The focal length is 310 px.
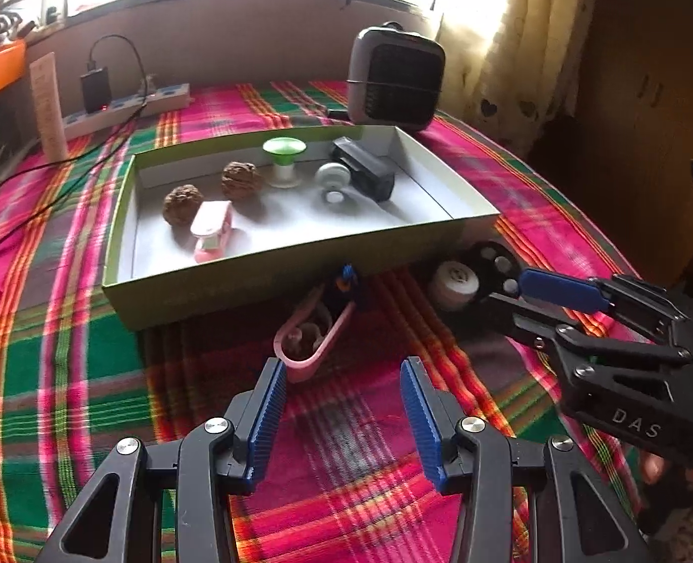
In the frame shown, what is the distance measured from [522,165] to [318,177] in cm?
33.9

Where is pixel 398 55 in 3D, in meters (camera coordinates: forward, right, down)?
(0.279, 0.059, -0.254)

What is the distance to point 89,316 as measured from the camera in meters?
0.131

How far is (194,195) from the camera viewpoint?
177 millimetres

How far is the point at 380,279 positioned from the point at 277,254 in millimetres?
69

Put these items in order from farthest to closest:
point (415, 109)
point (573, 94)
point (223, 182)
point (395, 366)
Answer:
point (573, 94), point (415, 109), point (223, 182), point (395, 366)

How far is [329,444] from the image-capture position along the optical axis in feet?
0.383

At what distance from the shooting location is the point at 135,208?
17.9 cm

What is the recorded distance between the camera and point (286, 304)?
160 millimetres

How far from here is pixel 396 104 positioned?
1.061 feet

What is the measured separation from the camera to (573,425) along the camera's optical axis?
5.14 inches

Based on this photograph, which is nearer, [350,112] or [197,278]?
[197,278]

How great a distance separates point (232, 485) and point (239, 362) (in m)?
0.078

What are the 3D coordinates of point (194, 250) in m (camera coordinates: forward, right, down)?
(0.173, -0.092, -0.019)

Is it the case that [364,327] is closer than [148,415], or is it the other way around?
[148,415]

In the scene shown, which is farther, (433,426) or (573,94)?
(573,94)

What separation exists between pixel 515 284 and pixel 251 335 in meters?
0.158

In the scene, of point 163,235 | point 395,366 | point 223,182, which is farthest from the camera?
point 223,182

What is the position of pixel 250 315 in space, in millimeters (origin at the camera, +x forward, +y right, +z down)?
(152, -49, 17)

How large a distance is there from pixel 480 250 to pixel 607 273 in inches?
7.75

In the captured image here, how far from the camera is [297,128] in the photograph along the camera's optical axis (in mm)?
236

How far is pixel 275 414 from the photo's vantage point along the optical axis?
9.2 cm

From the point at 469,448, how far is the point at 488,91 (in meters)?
0.853
